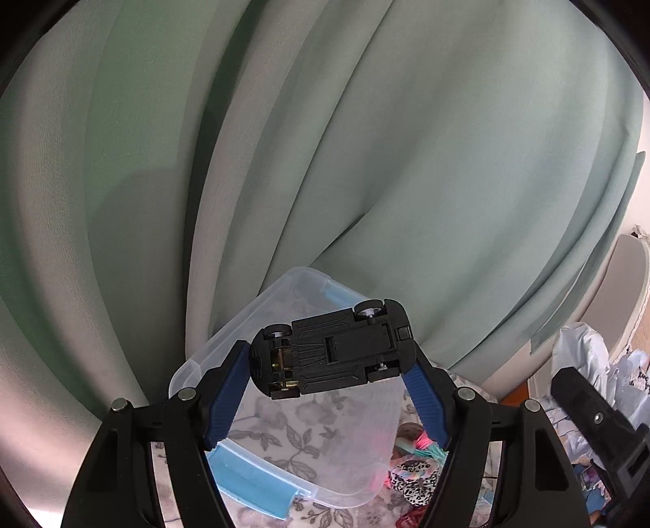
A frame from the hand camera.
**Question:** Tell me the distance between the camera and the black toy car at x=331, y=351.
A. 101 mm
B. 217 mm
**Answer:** A

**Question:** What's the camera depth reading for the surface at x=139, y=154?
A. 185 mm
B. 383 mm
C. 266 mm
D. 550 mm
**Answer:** A

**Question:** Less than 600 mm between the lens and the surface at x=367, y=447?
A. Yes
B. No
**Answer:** A

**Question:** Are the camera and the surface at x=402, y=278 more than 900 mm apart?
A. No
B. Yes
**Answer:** A

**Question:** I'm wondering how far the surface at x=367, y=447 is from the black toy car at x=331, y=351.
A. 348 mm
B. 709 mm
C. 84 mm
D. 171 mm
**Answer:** A

